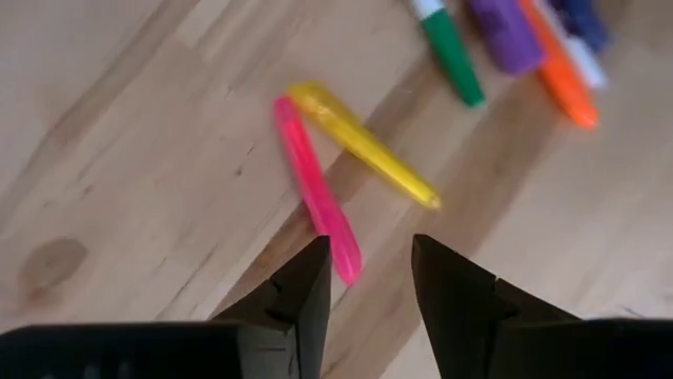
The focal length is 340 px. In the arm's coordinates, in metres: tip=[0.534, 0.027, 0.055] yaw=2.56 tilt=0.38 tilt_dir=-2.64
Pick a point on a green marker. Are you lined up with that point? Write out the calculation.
Green marker: pixel (450, 53)
Where the gripper would land: (344, 226)
Gap right in the image ≈ 0.049 m
Gap up in the image ≈ 0.081 m
Image right, in the arm's axes = (cos(yaw), sin(yaw)) = (cos(2.56), sin(2.56)) = (-0.836, 0.549)
Image up, in the arm's axes = (-sin(yaw), cos(yaw)) = (-0.549, -0.836)
Move = gap right * image right + gap up * image up = 0.049 * (-0.836, 0.549) + 0.081 * (-0.549, -0.836) = (-0.085, -0.041) m
Goal = tip + move = (0.534, 0.027) + (-0.085, -0.041) = (0.449, -0.014) m
Length of the move = sqrt((-0.085)^2 + (-0.041)^2) = 0.094 m
Lined up (within 0.02 m)? 0.094 >= 0.02, so no
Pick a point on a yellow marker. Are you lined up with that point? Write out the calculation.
Yellow marker: pixel (362, 146)
Where the gripper would land: (344, 226)
Gap right in the image ≈ 0.007 m
Gap up in the image ≈ 0.036 m
Image right, in the arm's axes = (cos(yaw), sin(yaw)) = (cos(2.56), sin(2.56)) = (-0.836, 0.549)
Image up, in the arm's axes = (-sin(yaw), cos(yaw)) = (-0.549, -0.836)
Move = gap right * image right + gap up * image up = 0.007 * (-0.836, 0.549) + 0.036 * (-0.549, -0.836) = (-0.026, -0.026) m
Goal = tip + move = (0.534, 0.027) + (-0.026, -0.026) = (0.508, 0.001) m
Length of the move = sqrt((-0.026)^2 + (-0.026)^2) = 0.037 m
Lined up (within 0.02 m)? 0.037 >= 0.02, so no
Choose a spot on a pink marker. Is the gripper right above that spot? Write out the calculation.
Pink marker: pixel (314, 190)
Where the gripper would land: (344, 226)
Gap right in the image ≈ -0.014 m
Gap up in the image ≈ 0.017 m
Image right, in the arm's axes = (cos(yaw), sin(yaw)) = (cos(2.56), sin(2.56)) = (-0.836, 0.549)
Image up, in the arm's axes = (-sin(yaw), cos(yaw)) = (-0.549, -0.836)
Move = gap right * image right + gap up * image up = -0.014 * (-0.836, 0.549) + 0.017 * (-0.549, -0.836) = (0.002, -0.022) m
Goal = tip + move = (0.534, 0.027) + (0.002, -0.022) = (0.536, 0.005) m
Length of the move = sqrt(0.002^2 + (-0.022)^2) = 0.022 m
Lined up (within 0.02 m)? 0.022 >= 0.02, so no
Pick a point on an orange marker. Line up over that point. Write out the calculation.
Orange marker: pixel (564, 77)
Where the gripper would land: (344, 226)
Gap right in the image ≈ 0.109 m
Gap up in the image ≈ 0.073 m
Image right, in the arm's axes = (cos(yaw), sin(yaw)) = (cos(2.56), sin(2.56)) = (-0.836, 0.549)
Image up, in the arm's axes = (-sin(yaw), cos(yaw)) = (-0.549, -0.836)
Move = gap right * image right + gap up * image up = 0.109 * (-0.836, 0.549) + 0.073 * (-0.549, -0.836) = (-0.131, -0.001) m
Goal = tip + move = (0.534, 0.027) + (-0.131, -0.001) = (0.403, 0.026) m
Length of the move = sqrt((-0.131)^2 + (-0.001)^2) = 0.131 m
Lined up before the move (within 0.02 m)? 0.131 >= 0.02, so no
